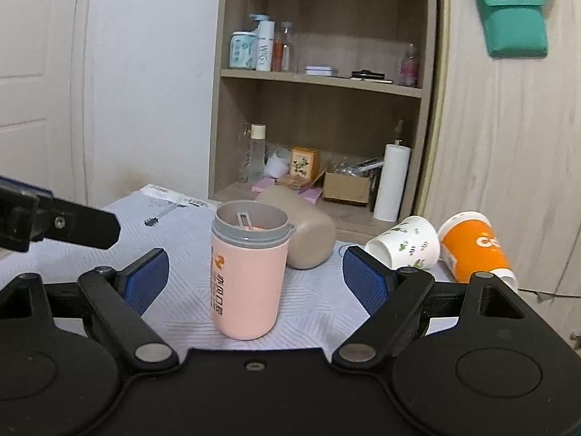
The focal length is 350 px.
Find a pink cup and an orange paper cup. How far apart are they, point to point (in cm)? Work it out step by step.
Pink cup: pixel (252, 233), depth ≈ 24.5 cm
Orange paper cup: pixel (470, 248), depth ≈ 35.8 cm
Offset in the image plane ≈ 27.3 cm
Depth offset = 35.8 - 24.5 = 11.3 cm
Straight-line distance = sqrt(offset in the image plane^2 + depth offset^2) = sqrt(27.3^2 + 11.3^2) = 29.5 cm
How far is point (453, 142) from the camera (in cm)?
57.2
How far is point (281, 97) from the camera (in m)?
1.039
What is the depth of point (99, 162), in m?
1.521
